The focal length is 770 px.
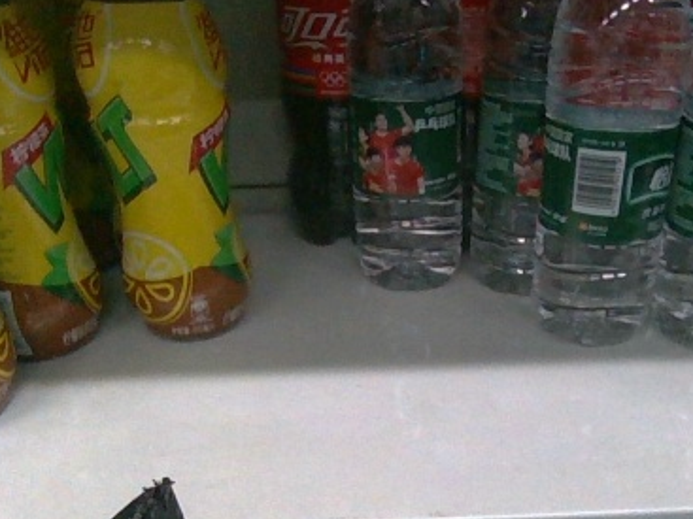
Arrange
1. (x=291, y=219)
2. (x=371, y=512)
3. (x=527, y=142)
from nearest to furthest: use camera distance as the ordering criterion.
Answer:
(x=371, y=512) → (x=527, y=142) → (x=291, y=219)

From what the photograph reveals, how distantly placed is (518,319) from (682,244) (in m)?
0.099

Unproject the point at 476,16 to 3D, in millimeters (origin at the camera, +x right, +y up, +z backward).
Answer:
(71, 130, -419)

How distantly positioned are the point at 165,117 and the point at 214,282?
87mm

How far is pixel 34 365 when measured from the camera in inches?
15.67

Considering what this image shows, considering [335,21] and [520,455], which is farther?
[335,21]

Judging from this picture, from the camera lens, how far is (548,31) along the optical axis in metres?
0.386

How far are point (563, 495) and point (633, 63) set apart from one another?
192mm

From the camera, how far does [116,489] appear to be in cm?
31.0

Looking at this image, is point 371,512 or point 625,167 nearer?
point 371,512

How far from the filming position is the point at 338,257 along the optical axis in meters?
0.507

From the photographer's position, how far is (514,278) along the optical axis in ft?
1.457

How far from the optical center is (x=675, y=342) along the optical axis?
390mm

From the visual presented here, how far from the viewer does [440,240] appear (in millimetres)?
450

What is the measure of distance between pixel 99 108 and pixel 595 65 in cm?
22.3

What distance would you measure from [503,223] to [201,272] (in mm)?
171

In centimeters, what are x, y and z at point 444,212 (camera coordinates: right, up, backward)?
(5.7, 2.7, -44.2)

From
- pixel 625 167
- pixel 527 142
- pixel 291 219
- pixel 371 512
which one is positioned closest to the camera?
pixel 371 512

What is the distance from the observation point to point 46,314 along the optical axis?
15.34 inches

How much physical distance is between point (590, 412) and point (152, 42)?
256 mm

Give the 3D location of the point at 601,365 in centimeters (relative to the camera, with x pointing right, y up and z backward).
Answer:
(13.0, -5.4, -37.5)

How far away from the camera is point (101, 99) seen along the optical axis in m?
0.358
